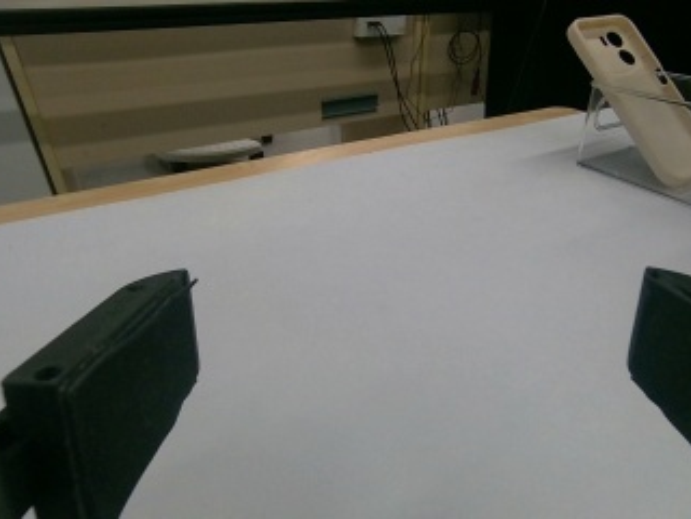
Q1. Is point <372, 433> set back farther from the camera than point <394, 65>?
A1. nope

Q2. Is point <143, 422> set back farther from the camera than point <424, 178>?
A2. nope

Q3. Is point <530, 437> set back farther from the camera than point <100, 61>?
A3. nope

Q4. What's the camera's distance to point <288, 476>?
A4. Somewhere near 168 millimetres.

